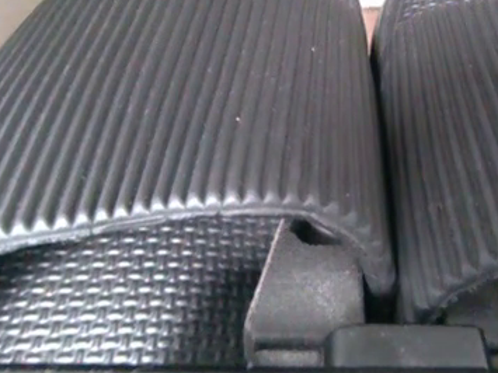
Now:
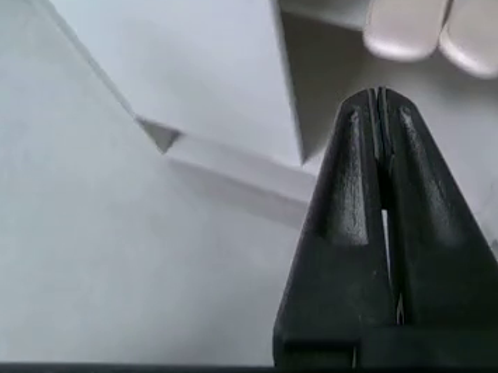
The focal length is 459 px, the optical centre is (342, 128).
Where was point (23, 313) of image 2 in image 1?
out of view
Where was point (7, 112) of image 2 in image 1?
out of view
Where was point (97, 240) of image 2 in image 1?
out of view
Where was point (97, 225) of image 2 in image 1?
out of view
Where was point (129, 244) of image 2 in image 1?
out of view
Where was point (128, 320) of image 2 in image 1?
out of view
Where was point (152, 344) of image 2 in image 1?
out of view
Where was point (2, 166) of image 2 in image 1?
out of view
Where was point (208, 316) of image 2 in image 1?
out of view
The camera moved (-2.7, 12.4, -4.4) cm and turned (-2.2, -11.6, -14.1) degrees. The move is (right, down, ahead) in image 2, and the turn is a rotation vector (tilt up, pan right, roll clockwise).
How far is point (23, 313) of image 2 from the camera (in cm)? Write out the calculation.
Match in image 1: out of view, so can't triangulate
Depth by eye ≈ 75.4 cm
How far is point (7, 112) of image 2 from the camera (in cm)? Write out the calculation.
Match in image 1: out of view, so can't triangulate
Depth by eye ≈ 92.8 cm
